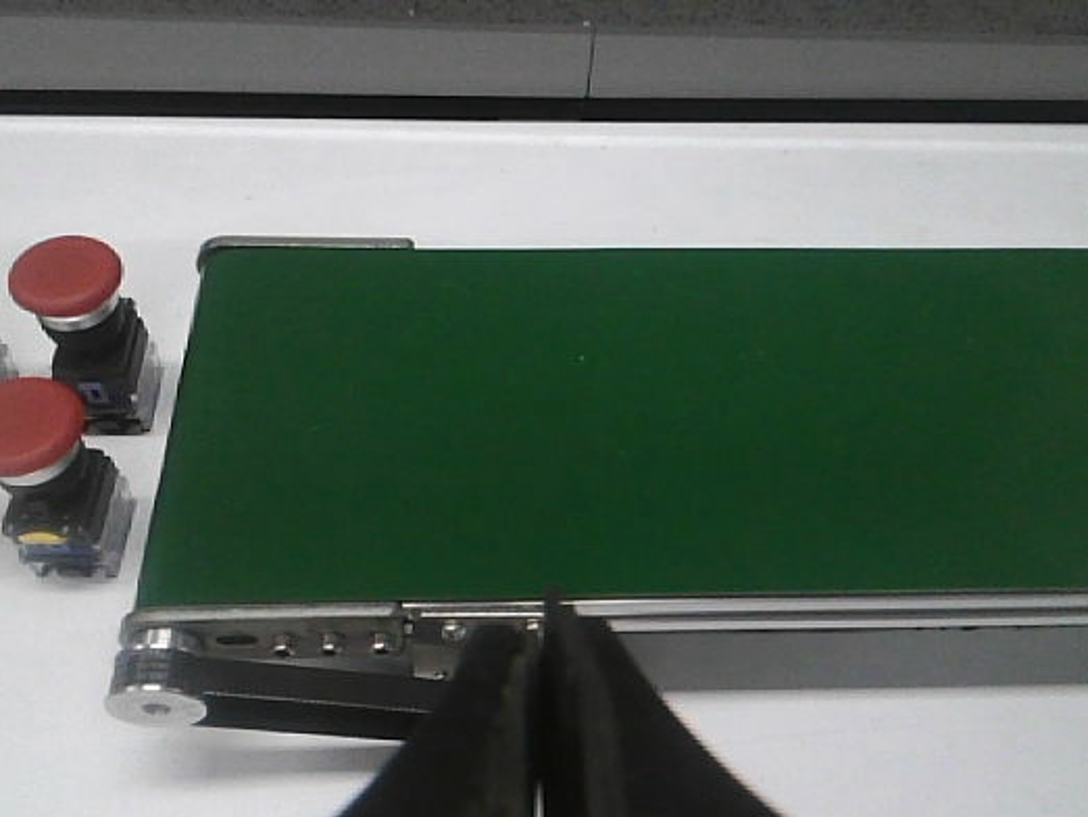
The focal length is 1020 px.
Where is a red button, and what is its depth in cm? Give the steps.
Location: (63, 276)
Endpoints: (9, 277), (121, 277)
Size in pixels = 121 - 9 = 112 px
True size ≈ 3.9 cm
Depth = focal length · true size / size in pixels = 1020 · 3.9 / 112 = 35.5 cm
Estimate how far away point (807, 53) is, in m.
0.531
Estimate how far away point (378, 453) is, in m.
0.338
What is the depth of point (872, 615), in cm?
32.0
